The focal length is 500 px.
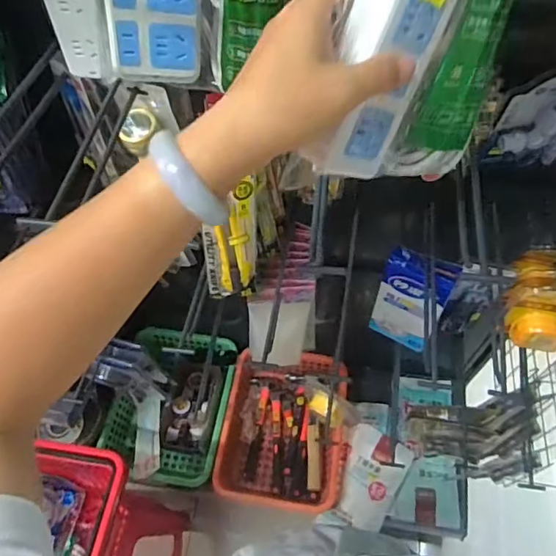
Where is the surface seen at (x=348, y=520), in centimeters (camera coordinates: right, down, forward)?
(15.7, 54.2, 112.2)

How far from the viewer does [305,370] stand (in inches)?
52.60

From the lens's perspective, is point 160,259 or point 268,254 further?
point 268,254

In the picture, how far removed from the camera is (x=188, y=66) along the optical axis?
0.397m

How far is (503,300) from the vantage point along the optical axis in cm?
74.4

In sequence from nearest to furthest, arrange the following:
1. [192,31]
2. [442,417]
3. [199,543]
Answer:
[192,31], [442,417], [199,543]

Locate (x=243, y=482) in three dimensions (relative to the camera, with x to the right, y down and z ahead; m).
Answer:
(-0.085, 0.496, 1.219)

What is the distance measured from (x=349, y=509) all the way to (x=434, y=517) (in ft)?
0.687

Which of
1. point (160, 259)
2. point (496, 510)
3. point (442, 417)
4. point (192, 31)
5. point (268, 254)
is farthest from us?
point (496, 510)

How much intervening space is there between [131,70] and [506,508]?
1.191 metres

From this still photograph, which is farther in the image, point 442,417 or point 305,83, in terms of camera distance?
point 442,417

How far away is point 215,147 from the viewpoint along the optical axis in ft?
0.814

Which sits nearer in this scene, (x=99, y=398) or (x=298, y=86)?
(x=298, y=86)

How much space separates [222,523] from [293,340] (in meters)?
0.799

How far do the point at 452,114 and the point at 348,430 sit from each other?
1.026m

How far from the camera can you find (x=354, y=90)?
0.257 meters

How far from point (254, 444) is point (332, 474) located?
22.2 cm

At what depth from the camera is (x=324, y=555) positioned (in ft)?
1.563

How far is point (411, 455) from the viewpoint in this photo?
3.977 ft

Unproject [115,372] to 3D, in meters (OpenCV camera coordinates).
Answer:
(-0.329, 0.192, 1.017)

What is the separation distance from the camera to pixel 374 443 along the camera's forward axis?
4.011 feet

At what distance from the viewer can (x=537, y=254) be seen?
733 mm

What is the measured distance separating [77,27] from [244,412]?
1.016 metres
